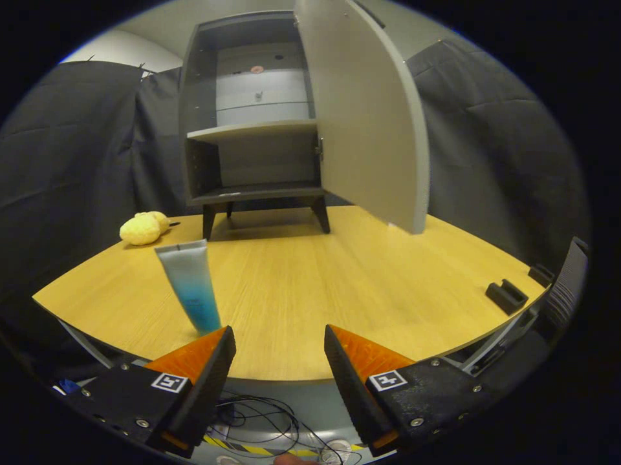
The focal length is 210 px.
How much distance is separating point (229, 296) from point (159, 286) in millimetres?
141

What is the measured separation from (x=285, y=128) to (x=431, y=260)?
46.7 centimetres

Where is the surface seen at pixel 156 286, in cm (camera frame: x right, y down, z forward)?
(-26.1, 10.5, 28.1)

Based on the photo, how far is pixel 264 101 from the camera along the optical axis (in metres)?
0.619

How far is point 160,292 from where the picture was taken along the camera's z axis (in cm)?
26.3

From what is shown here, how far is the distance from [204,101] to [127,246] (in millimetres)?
588

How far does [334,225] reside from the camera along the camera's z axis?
2.063 feet

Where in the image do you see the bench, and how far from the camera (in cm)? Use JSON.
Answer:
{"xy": [316, 290], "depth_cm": 29.1}

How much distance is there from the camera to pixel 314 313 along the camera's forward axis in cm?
23.9

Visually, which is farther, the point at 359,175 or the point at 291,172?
the point at 291,172

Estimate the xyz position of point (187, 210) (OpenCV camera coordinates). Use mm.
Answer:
(-595, -133, 912)

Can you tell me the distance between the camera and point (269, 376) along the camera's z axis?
142 millimetres

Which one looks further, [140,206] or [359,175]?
[140,206]

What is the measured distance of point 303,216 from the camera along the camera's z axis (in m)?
0.723

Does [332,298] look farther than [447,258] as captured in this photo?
No

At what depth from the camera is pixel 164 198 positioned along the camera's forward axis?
0.868 metres

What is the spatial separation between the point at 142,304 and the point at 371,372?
0.318 metres

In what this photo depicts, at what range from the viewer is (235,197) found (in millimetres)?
470
